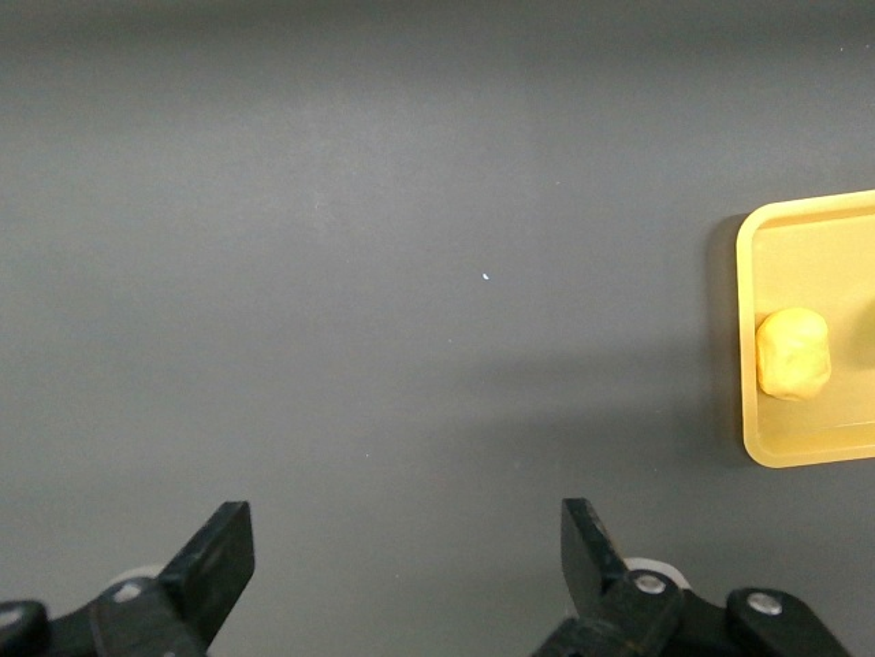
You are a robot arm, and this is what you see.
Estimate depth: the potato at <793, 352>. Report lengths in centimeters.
Approx. 49.3cm.
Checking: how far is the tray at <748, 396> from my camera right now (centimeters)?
Approx. 52.3cm.
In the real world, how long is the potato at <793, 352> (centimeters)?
Approx. 8.7cm.
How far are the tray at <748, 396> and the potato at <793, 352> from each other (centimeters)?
Approx. 5.9cm.
